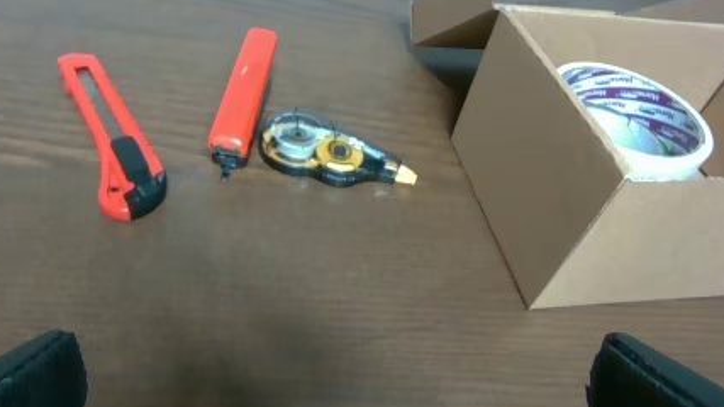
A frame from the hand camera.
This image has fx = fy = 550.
Depth estimate for point (399, 402), please. (in cm)
=> Point (399, 402) is at a depth of 24.5 cm.
Depth estimate for point (702, 297), please. (in cm)
=> Point (702, 297) is at a depth of 32.5 cm.
Depth estimate for point (372, 139), please. (in cm)
=> Point (372, 139) is at a depth of 36.2 cm.
Depth estimate for point (662, 292), please. (in cm)
=> Point (662, 292) is at a depth of 30.9 cm.
Depth estimate for point (239, 26), please. (in cm)
=> Point (239, 26) is at a depth of 42.6 cm.
